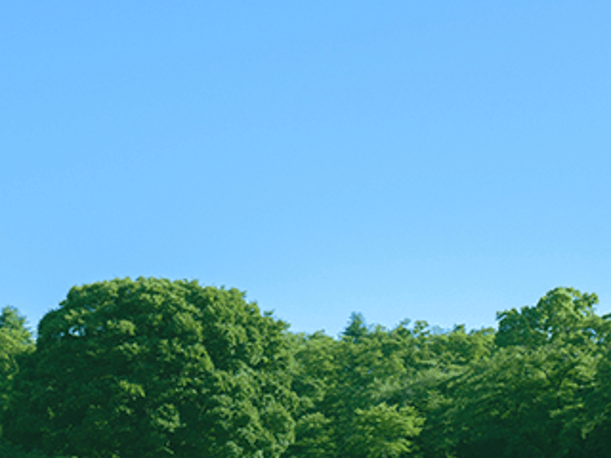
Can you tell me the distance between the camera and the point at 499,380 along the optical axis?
6561 cm

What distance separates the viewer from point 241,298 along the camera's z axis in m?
60.1

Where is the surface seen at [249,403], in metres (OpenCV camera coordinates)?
(-3.02, 9.28, 53.04)

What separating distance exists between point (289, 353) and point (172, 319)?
33.1 feet

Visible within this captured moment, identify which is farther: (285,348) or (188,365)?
(285,348)

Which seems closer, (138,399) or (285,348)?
(138,399)

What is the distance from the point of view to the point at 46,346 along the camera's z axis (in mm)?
54925

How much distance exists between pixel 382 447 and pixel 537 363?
14112 millimetres

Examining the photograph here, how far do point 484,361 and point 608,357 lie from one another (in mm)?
23628

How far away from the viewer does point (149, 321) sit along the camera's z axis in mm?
53828

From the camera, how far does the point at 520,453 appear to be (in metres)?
66.8

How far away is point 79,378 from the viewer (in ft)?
173

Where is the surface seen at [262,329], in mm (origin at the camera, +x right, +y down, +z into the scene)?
(-2616, 6002, 59858)

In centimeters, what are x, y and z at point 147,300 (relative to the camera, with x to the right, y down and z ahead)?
(-869, 397, 5450)

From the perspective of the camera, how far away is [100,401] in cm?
5123

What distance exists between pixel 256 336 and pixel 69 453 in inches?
494

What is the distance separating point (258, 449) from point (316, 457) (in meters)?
24.1

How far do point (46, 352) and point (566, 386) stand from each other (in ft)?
101

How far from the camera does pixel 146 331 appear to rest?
177ft

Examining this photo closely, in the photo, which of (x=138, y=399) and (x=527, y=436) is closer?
(x=138, y=399)

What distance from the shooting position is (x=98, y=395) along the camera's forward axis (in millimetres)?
50912
